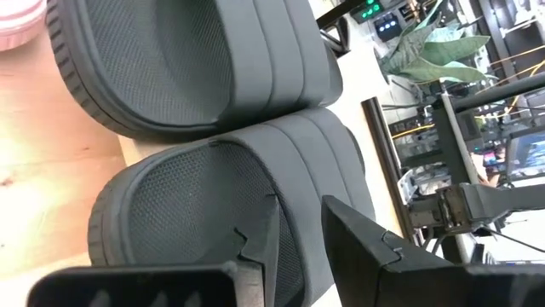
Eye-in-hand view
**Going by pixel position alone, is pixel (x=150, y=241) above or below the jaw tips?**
Below.

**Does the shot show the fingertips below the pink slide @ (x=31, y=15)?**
Yes.

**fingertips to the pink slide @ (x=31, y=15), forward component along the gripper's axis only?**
Roughly 0.035 metres.

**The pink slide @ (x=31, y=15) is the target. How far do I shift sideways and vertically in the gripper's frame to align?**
0.115 metres to the left / 0.072 metres up.

